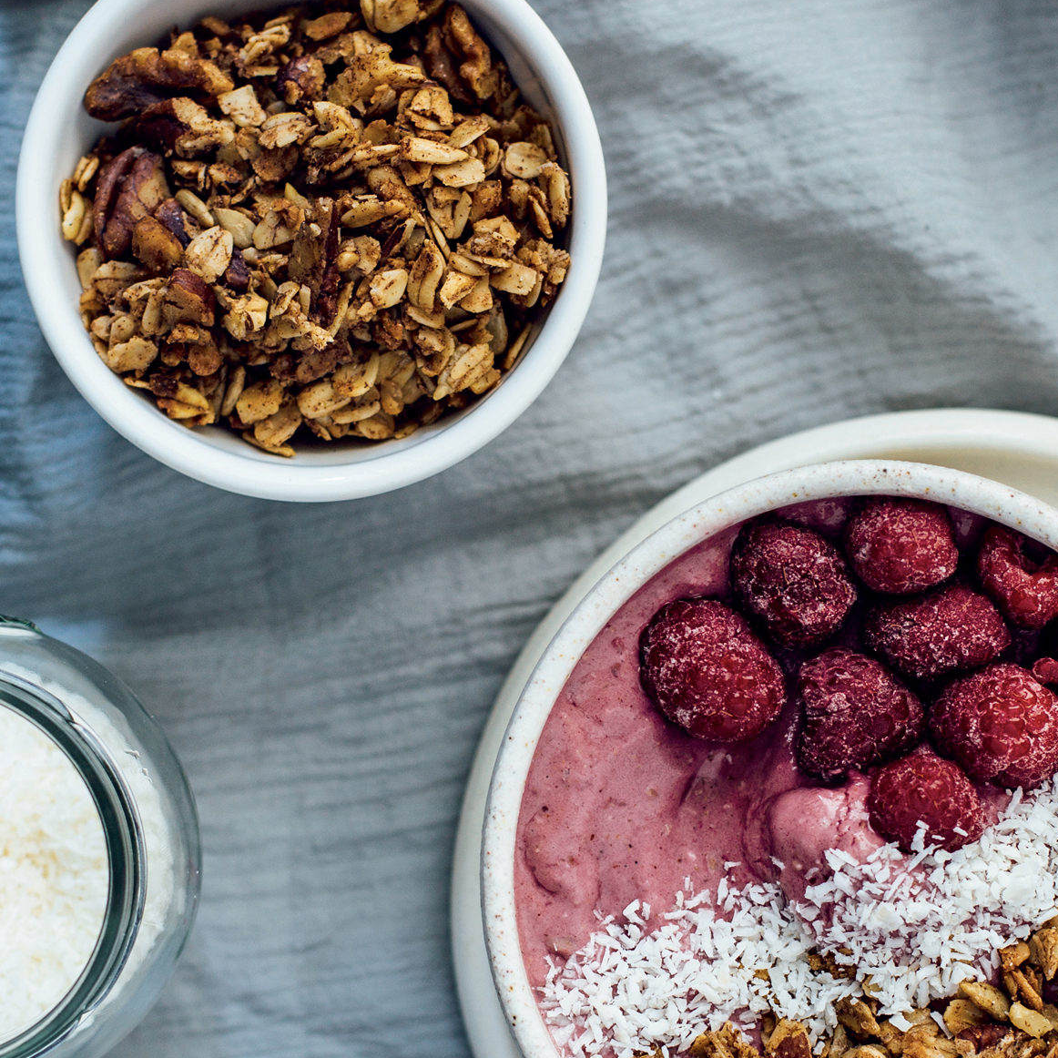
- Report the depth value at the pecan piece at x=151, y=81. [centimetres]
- 40.0 centimeters
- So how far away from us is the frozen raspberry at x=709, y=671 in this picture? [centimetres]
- 40.1 centimeters
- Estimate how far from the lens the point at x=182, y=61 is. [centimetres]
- 39.8 centimeters
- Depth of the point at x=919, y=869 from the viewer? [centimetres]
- 40.1 centimeters
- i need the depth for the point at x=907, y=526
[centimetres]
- 40.7 centimeters
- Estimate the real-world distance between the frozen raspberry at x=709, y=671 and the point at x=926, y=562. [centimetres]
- 4.4 centimeters
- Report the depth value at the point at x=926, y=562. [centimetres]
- 40.6 centimeters
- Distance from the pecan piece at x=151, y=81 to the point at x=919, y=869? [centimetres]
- 19.5 centimeters
